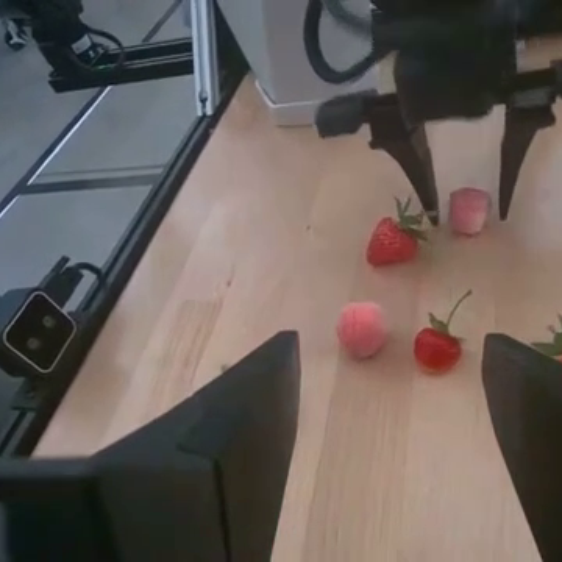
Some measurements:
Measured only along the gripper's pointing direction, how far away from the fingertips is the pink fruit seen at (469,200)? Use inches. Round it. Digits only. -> 10
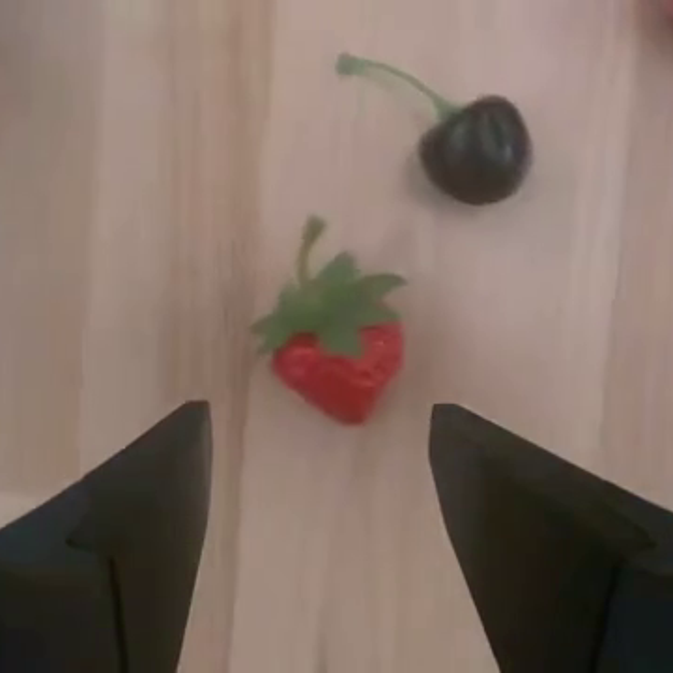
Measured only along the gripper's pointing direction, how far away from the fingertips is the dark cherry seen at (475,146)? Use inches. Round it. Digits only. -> 2
